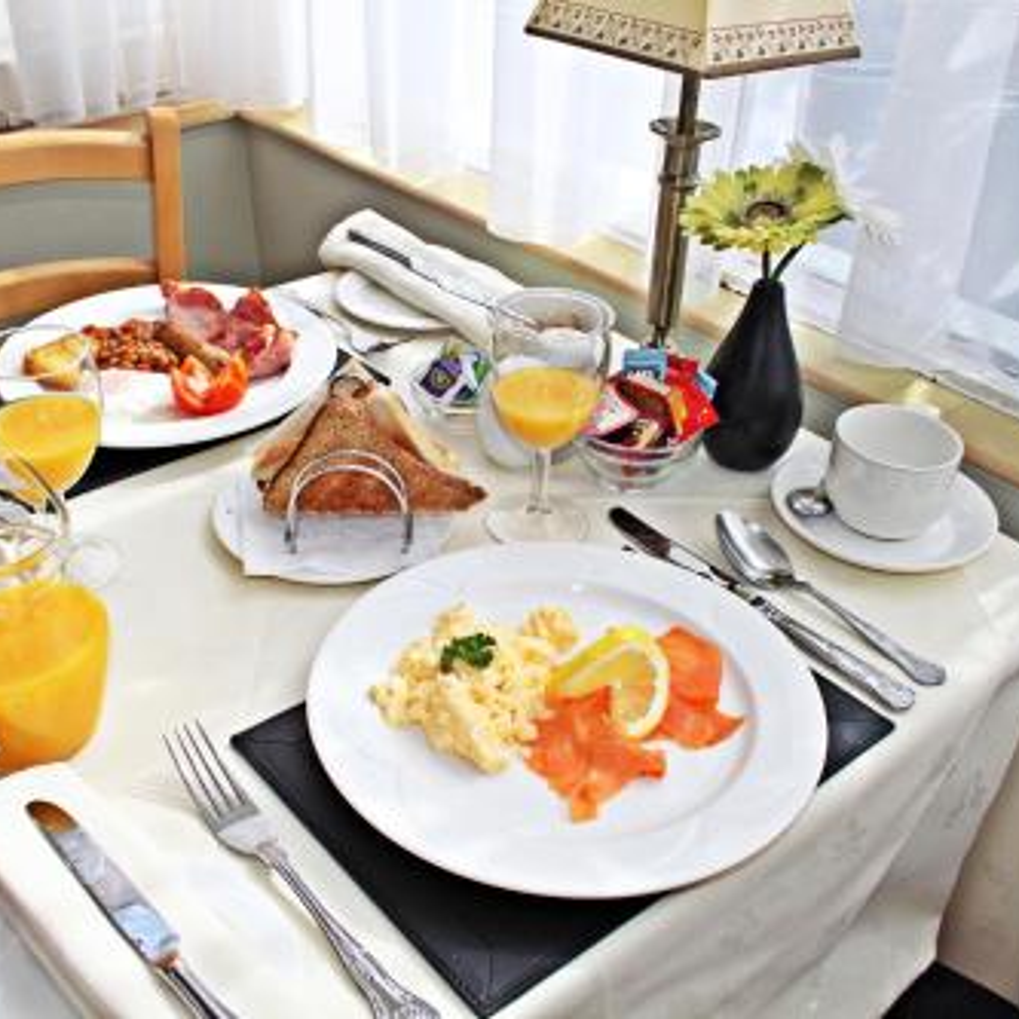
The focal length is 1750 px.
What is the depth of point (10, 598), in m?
0.878
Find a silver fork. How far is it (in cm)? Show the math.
Position in the image: (273, 858)
Edges: (166, 735), (408, 1017)
Span in the image = √((408 - 166)² + (1017 - 735)²) = 372 px
Physical span ≈ 18.4 cm
Distance = focal length × physical span / span in the image = 1750 × 18.4 / 372 = 86.6 cm
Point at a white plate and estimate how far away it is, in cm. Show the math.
Position in the image: (515, 797)
Edges: (307, 699), (821, 760)
Span in the image = √((821 - 307)² + (760 - 699)²) = 518 px
Physical span ≈ 26.3 cm
Distance = focal length × physical span / span in the image = 1750 × 26.3 / 518 = 88.9 cm
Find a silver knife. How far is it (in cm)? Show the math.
Position in the image: (769, 610)
Edges: (610, 512), (910, 705)
Span in the image = √((910 - 610)² + (705 - 512)²) = 357 px
Physical span ≈ 19.8 cm
Distance = focal length × physical span / span in the image = 1750 × 19.8 / 357 = 97.1 cm
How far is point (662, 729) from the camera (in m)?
0.915
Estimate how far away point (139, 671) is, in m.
0.973
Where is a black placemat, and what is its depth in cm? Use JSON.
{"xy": [102, 457], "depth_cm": 116.2}
